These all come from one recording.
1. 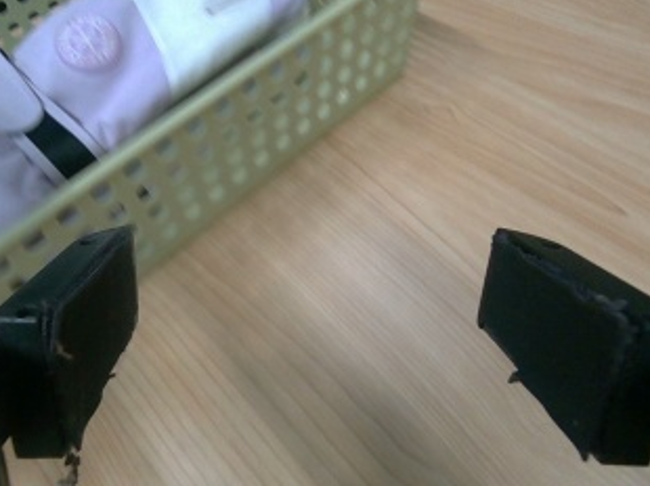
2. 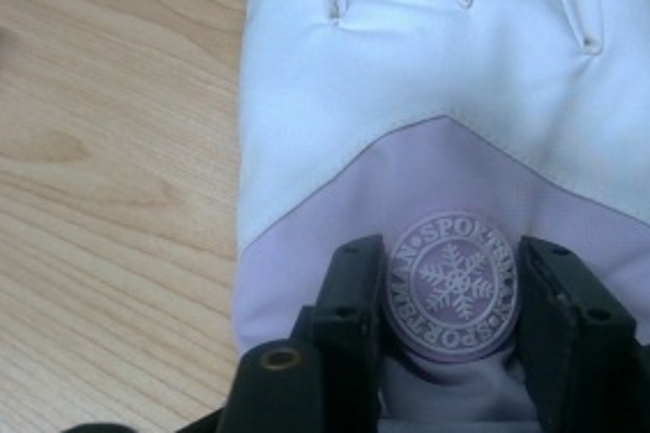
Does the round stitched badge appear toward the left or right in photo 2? right
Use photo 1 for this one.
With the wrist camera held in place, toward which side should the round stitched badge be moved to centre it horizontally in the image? right
